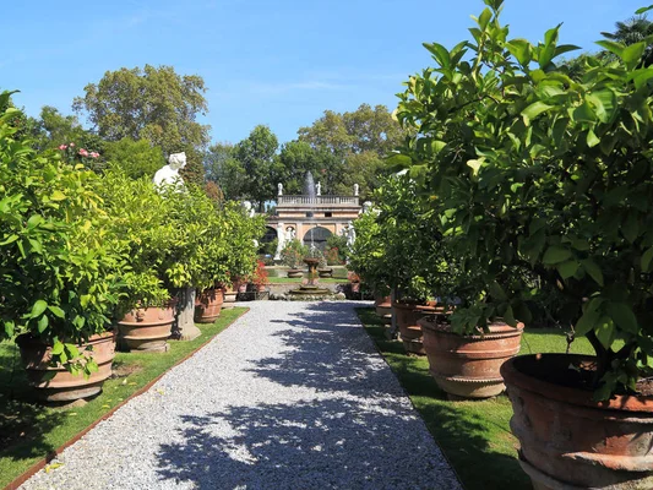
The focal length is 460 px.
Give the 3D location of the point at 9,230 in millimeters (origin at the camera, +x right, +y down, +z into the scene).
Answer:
(-1747, -78, 2465)

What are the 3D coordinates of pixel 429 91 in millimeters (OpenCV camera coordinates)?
(417, -624, 1865)

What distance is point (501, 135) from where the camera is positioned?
1872 mm

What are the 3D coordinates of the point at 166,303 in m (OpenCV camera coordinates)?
(-2.59, 0.94, 7.29)

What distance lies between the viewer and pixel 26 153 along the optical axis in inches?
106

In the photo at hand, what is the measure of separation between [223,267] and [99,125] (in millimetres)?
35139

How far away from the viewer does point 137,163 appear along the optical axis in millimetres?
29890

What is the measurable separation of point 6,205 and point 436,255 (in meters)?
4.40

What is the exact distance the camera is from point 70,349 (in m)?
2.86

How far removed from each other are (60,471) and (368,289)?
26.6 feet

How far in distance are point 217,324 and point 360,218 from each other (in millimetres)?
4378

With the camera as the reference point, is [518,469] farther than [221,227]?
No

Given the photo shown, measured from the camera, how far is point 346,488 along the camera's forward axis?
10.5 feet

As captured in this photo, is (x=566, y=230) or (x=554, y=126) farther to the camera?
(x=566, y=230)

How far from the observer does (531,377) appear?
2.52 metres

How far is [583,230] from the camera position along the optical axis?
177 cm

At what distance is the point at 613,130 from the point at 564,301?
1302 millimetres

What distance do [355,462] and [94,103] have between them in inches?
1692

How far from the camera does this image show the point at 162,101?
38.2 metres

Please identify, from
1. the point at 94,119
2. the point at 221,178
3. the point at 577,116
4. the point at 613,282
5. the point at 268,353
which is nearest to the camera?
the point at 577,116

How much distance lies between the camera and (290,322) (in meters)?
10.9

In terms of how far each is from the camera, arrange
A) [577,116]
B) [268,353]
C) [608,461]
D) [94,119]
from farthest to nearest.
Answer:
[94,119] → [268,353] → [608,461] → [577,116]

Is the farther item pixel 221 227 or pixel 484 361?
pixel 221 227
